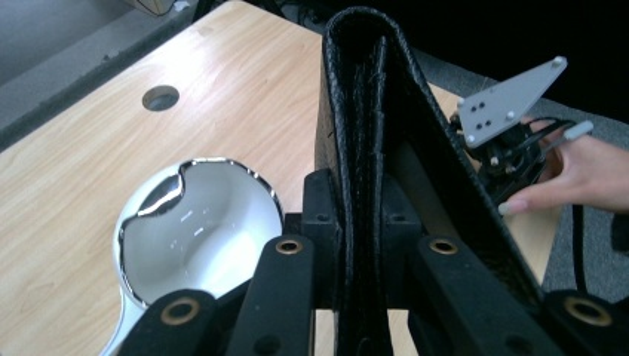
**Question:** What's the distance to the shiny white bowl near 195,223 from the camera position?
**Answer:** 31.4 centimeters

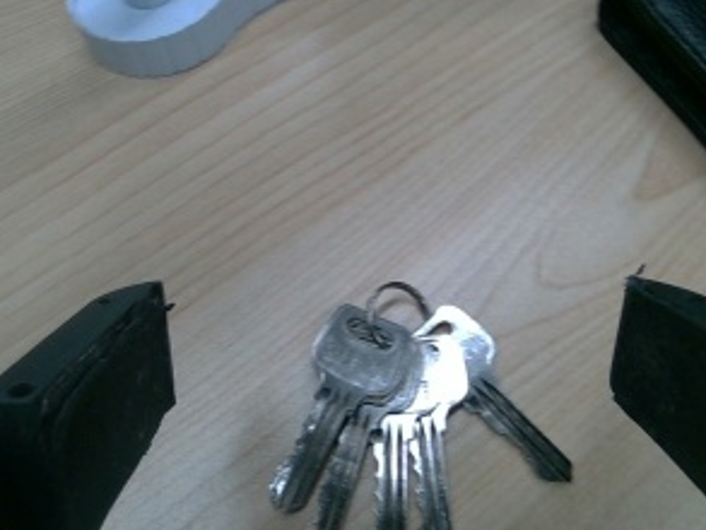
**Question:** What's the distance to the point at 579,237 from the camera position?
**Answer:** 15.4 centimeters

